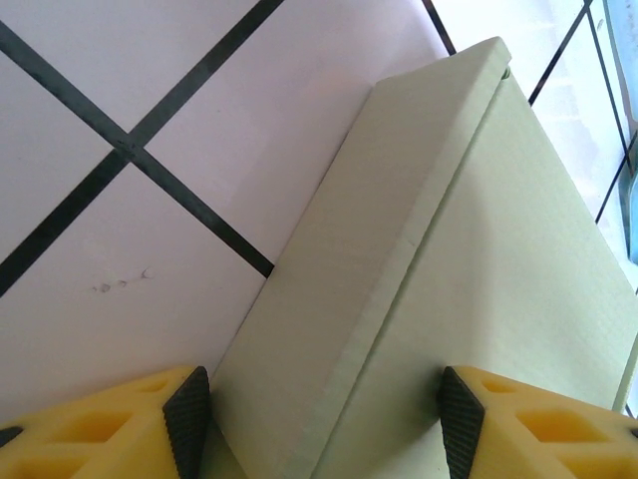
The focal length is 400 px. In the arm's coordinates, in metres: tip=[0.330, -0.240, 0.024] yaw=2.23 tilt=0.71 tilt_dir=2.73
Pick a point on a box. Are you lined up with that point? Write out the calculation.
Box: at (450, 299)
Where the gripper would land if lowered vertically: (323, 385)
Gap right in the picture ≈ 0.025 m
Gap up in the picture ≈ 0.021 m
Picture right, in the arm's axes = (cos(yaw), sin(yaw)) = (cos(2.23), sin(2.23)) = (-0.612, 0.790)
Picture up, in the arm's axes = (-sin(yaw), cos(yaw)) = (-0.790, -0.612)
Move = gap right × picture right + gap up × picture up = 0.025 × (-0.612, 0.790) + 0.021 × (-0.790, -0.612) = (-0.032, 0.007) m
Goal = tip + move = (0.330, -0.240) + (-0.032, 0.007) = (0.298, -0.233) m
Length of the move = √((-0.032)² + 0.007²) = 0.033 m
Lined up (within 0.02 m)? 0.033 ≥ 0.02, so no
